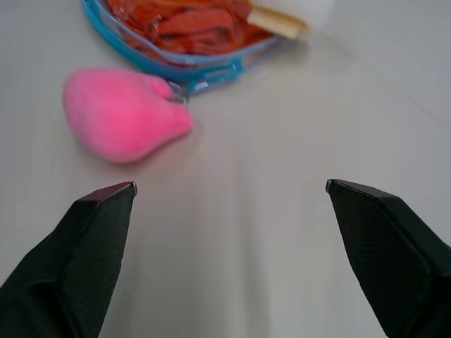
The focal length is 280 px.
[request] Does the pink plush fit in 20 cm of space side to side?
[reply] yes
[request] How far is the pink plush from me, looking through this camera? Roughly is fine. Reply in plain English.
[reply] About 19 cm from the camera.
